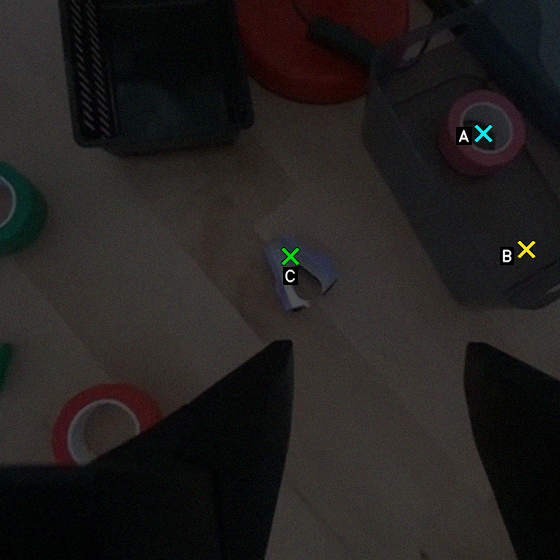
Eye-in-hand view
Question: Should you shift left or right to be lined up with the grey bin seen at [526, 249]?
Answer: right

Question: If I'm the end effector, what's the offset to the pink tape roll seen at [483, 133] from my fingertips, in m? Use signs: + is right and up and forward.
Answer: [0.105, 0.022, 0.324]

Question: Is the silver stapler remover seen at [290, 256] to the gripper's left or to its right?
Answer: left

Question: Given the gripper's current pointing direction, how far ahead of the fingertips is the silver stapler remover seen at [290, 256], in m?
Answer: 0.247

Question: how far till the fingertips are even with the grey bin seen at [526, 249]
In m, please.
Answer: 0.290

